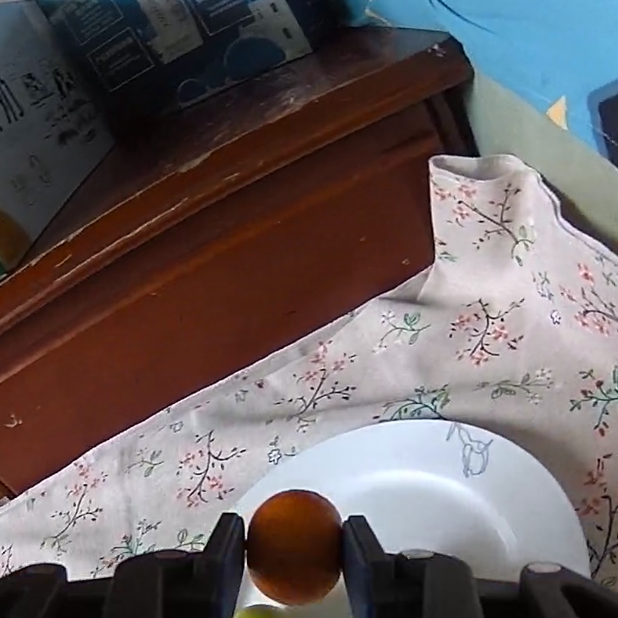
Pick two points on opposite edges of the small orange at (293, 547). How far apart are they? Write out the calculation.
Physical size ≈ 2.8 cm
Opposite edges: (293, 490), (293, 605)
Size in the image = 605 − 490 = 115 px
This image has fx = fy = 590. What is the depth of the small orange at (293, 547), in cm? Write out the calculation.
Distance from the camera = focal length × physical size / size in the image = 590 × 2.8 / 115 = 14.4 cm
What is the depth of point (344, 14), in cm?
47.1
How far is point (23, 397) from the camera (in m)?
0.41
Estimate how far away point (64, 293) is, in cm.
36.4
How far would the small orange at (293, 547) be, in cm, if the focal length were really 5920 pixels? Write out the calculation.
Distance from the camera = focal length × physical size / size in the image = 5920 × 2.8 / 115 = 144.1 cm
